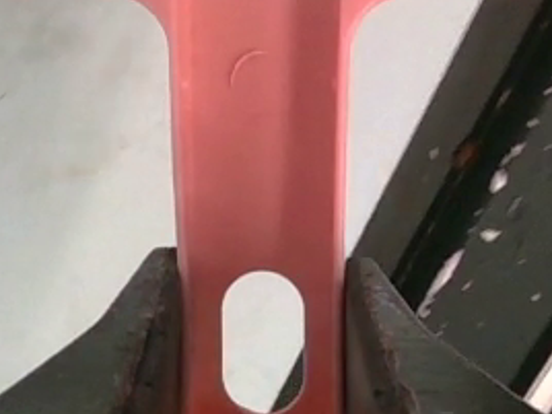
- Which one's nearer, pixel (487,336) or pixel (301,145)?
[a] pixel (301,145)
[b] pixel (487,336)
- a
- How much distance separates the camera from pixel (441,174)?
[a] 26.7cm
[b] 14.1cm
[c] 7.4cm
- a
- Depth order question: does pixel (25,29) come after pixel (270,9) going away from the camera?
[a] Yes
[b] No
- a
